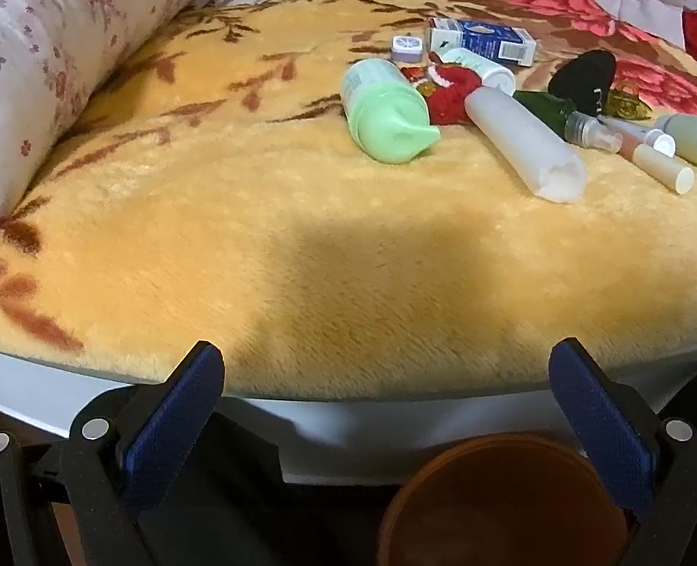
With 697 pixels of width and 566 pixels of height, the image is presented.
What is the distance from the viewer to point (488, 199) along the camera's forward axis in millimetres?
189

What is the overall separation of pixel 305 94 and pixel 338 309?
0.23 meters

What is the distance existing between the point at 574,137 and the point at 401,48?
0.21 m

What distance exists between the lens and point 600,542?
298 mm

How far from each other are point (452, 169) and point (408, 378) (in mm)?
116

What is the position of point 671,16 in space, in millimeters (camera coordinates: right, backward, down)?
(597, -443, -482)

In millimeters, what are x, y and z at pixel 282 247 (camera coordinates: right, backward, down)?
(-30, -182, -16)

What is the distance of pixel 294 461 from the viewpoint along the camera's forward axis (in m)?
0.41

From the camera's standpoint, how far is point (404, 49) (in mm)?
349

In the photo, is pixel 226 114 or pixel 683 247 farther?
pixel 226 114

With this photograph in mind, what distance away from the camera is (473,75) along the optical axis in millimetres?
243

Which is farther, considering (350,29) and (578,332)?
(350,29)

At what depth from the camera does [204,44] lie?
39.0cm

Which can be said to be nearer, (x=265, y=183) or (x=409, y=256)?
(x=409, y=256)

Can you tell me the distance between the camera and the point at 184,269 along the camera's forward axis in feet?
0.57

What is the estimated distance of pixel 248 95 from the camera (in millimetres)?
316

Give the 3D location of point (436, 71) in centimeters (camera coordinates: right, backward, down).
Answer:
(6.1, -25.3, -14.9)

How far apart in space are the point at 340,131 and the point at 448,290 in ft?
0.44

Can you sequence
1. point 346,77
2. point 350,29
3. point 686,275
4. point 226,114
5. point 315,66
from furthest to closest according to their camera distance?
point 350,29 → point 315,66 → point 226,114 → point 346,77 → point 686,275

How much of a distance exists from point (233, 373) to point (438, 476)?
274mm

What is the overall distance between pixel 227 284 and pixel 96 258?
7.5 centimetres

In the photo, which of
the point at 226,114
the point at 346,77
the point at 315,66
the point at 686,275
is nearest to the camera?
the point at 686,275

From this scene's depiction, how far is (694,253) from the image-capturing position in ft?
0.52
